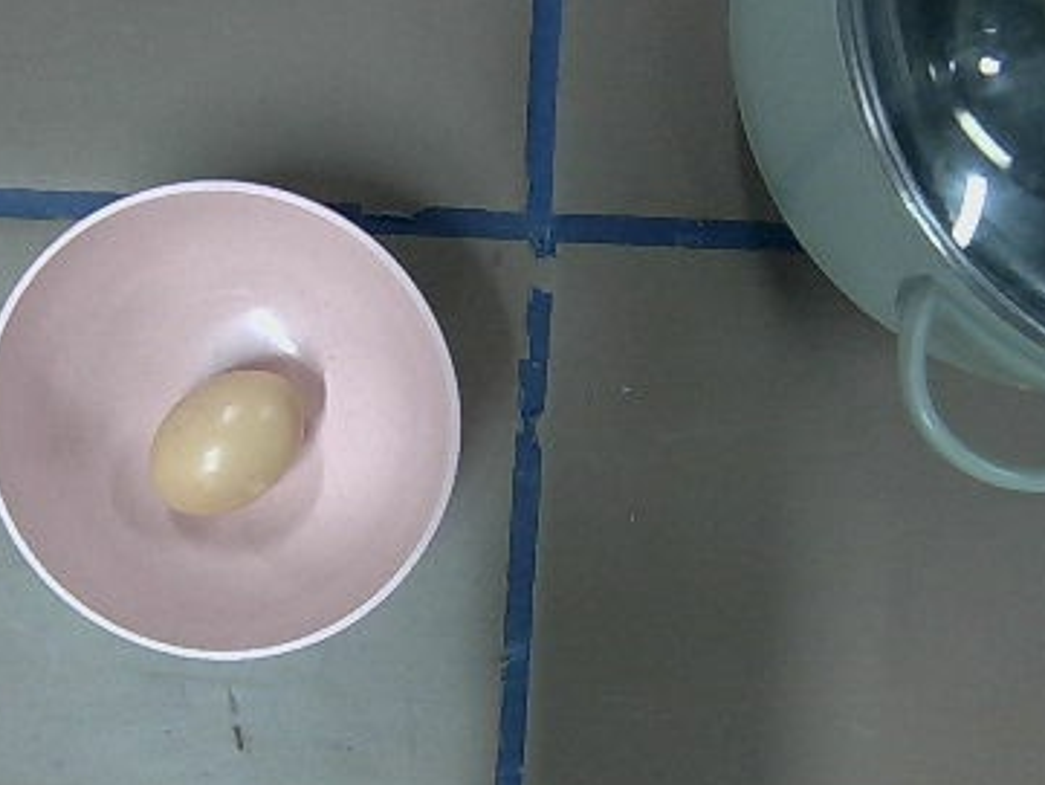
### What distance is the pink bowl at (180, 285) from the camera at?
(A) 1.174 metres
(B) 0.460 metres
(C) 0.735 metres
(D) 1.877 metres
B

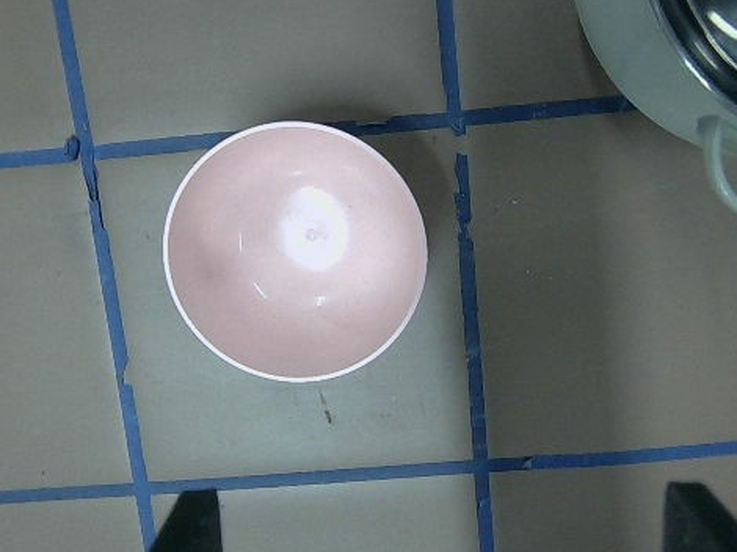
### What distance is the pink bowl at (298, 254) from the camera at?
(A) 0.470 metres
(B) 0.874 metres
A

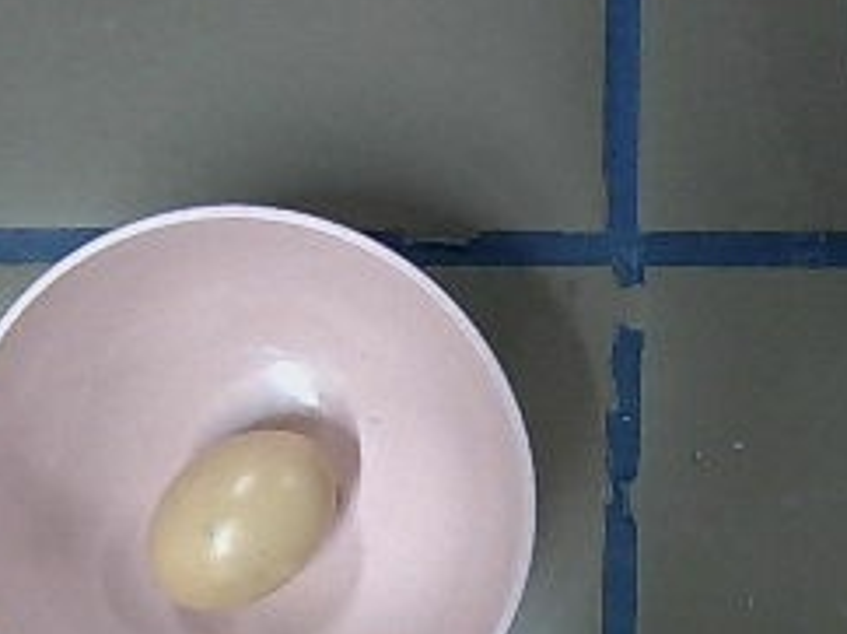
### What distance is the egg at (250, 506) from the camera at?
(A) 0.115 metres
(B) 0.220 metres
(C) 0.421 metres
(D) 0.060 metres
C

